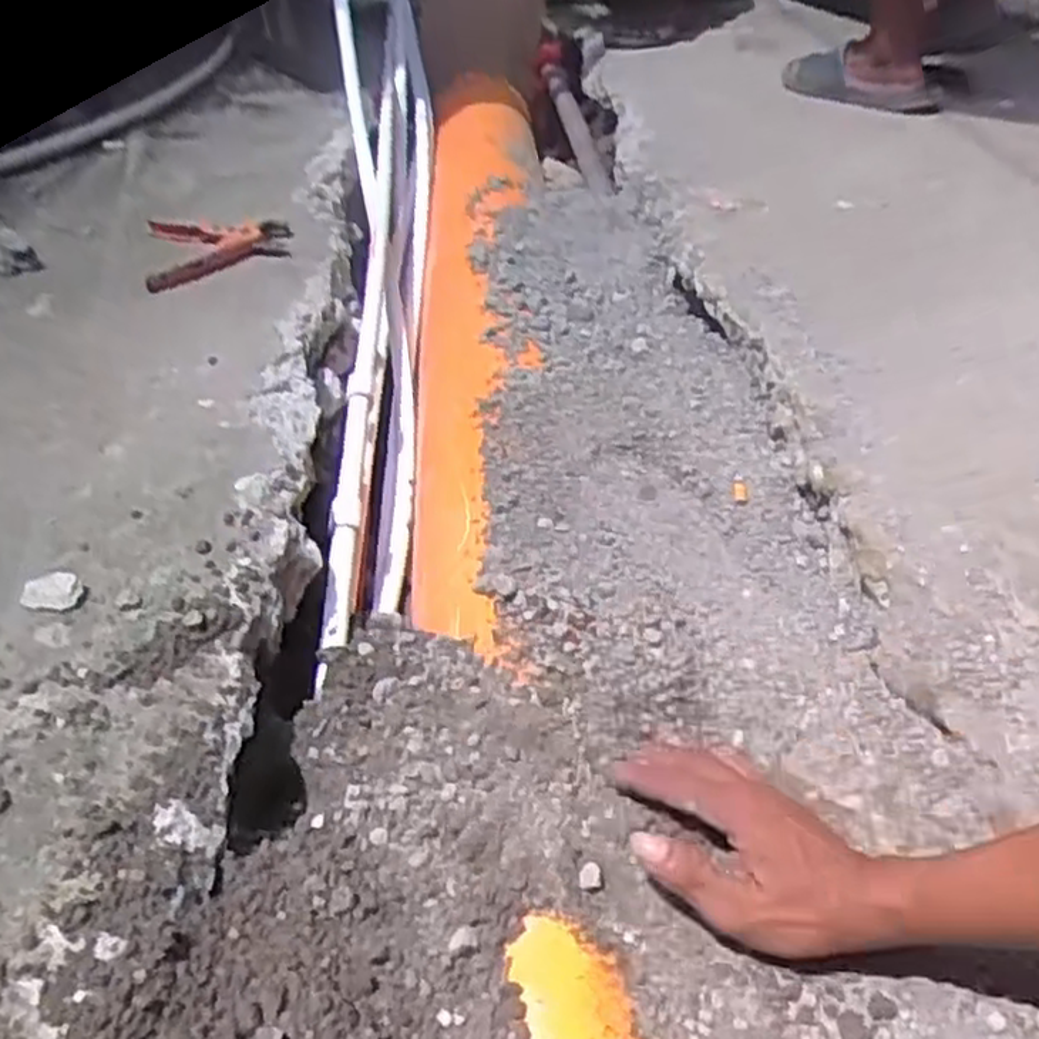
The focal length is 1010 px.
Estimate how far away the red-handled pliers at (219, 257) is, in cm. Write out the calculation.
Edge pixels: (150, 233), (293, 233)
True span parallel to the image plane ≈ 15.9 cm
Apparent span = 293 - 150 = 143 px
Distance from the camera = focal length × true span / apparent span = 1010 × 15.9 / 143 = 112.3 cm
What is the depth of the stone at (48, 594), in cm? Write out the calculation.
Edge pixels: (21, 593), (85, 593)
True span parallel to the image plane ≈ 4.1 cm
Apparent span = 85 - 21 = 64 px
Distance from the camera = focal length × true span / apparent span = 1010 × 4.1 / 64 = 64.7 cm
